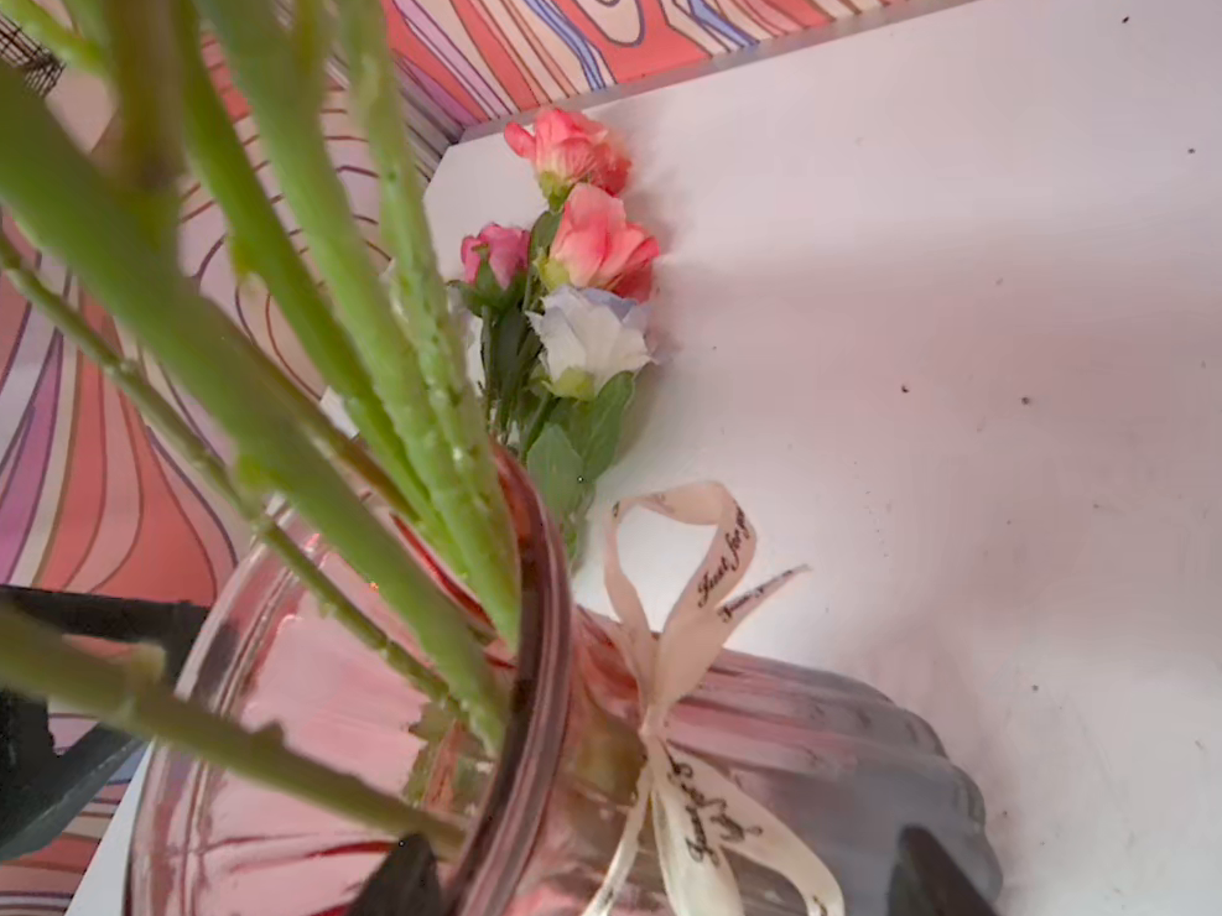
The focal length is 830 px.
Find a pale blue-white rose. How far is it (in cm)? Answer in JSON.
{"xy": [592, 329], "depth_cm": 42.3}
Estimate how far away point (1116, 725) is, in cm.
25.2
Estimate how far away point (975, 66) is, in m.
0.41
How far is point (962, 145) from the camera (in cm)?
39.5
